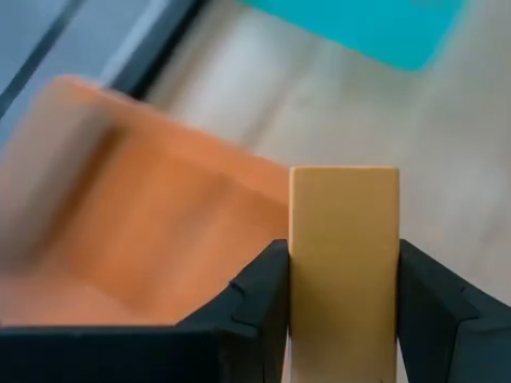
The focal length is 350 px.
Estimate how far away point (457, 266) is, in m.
0.202
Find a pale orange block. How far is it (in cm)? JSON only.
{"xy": [344, 196], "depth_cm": 9.2}
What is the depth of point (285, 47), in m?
0.251
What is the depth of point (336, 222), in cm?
9.1
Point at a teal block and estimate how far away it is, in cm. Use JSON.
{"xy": [393, 30], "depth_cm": 23.7}
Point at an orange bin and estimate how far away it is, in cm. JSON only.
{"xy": [126, 210], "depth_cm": 24.2}
